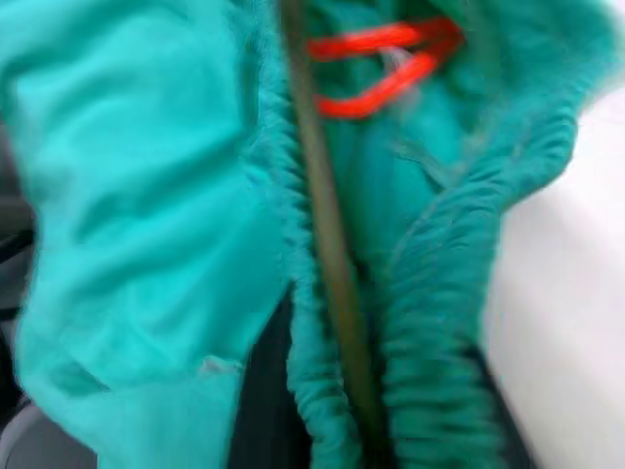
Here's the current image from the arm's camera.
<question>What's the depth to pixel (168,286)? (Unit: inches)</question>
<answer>about 4.5 in</answer>
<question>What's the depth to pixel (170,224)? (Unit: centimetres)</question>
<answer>about 11.7 cm</answer>
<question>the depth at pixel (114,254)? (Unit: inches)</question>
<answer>about 4.6 in</answer>
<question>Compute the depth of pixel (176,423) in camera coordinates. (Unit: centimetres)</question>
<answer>about 9.2 cm</answer>
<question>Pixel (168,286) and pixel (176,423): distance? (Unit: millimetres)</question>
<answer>about 39 mm</answer>
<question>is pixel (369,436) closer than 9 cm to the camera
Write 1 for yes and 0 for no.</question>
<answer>1</answer>
